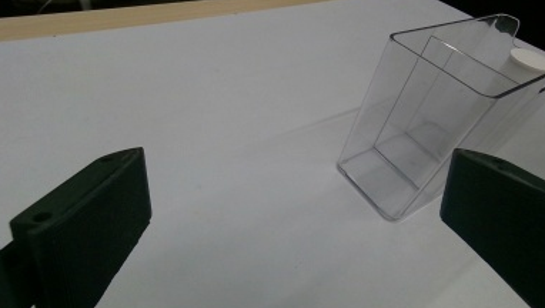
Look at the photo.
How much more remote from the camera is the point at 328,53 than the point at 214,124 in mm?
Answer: The point at 328,53 is 106 mm farther back.
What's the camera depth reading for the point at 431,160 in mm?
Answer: I'd say 163 mm.
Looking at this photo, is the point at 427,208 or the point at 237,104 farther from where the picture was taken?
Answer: The point at 237,104, it's more distant.
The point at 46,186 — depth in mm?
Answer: It's about 183 mm away.
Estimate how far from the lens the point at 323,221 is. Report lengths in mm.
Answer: I'd estimate 195 mm.
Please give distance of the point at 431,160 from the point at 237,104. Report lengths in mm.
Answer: The distance is about 157 mm.
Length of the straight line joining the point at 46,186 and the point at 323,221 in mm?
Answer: Just about 168 mm.
